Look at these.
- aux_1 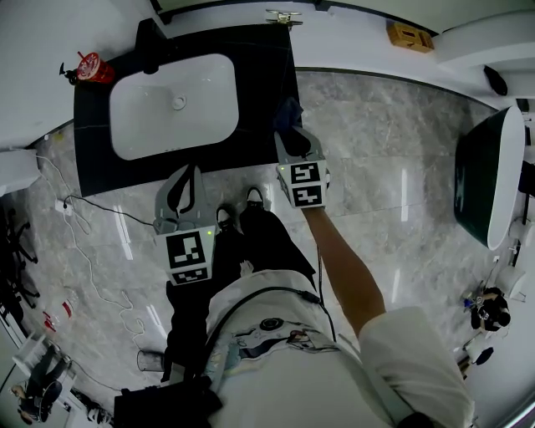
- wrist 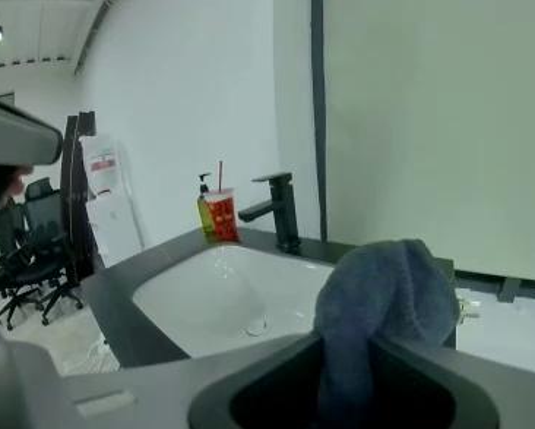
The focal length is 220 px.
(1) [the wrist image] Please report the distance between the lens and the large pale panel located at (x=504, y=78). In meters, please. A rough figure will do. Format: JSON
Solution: {"value_m": 0.30}
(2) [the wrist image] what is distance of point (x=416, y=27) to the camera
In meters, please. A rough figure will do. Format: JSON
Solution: {"value_m": 0.42}
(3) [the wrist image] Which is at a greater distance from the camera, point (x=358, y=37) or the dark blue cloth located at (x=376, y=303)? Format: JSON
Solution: {"value": "point (x=358, y=37)"}
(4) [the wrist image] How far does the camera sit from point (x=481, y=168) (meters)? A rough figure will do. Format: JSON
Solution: {"value_m": 0.41}
